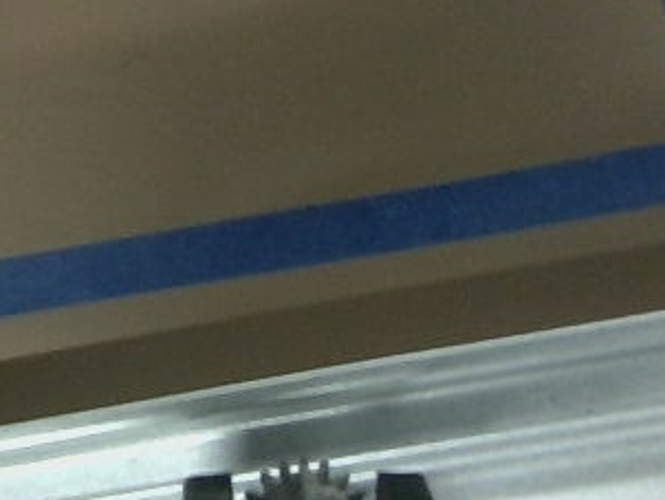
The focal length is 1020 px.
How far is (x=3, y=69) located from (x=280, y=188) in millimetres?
53

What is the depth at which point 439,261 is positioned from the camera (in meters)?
0.174

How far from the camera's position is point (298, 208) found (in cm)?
17.4

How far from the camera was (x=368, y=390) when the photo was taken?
0.554 feet

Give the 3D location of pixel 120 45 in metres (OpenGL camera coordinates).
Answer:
(-0.037, 0.035, -0.173)

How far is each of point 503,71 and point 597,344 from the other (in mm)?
47

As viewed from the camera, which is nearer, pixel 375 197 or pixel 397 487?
pixel 397 487

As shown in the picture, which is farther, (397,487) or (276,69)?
(276,69)

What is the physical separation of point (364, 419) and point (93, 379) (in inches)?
1.83

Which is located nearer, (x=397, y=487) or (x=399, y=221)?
(x=397, y=487)

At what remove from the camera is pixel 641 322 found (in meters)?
0.163

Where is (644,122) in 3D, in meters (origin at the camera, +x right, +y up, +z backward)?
(0.051, 0.021, -0.173)

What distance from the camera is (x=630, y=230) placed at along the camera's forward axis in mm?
173

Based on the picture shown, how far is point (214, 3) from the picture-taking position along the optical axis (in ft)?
0.567

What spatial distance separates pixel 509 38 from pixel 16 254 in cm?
9.2

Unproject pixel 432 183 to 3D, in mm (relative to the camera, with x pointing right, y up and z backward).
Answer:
(17, 11, -173)

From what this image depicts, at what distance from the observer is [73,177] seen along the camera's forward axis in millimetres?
174

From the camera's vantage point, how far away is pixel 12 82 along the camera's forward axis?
0.174 metres

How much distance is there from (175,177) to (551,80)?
65mm

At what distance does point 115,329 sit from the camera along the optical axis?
17.5cm

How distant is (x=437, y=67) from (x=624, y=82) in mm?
30
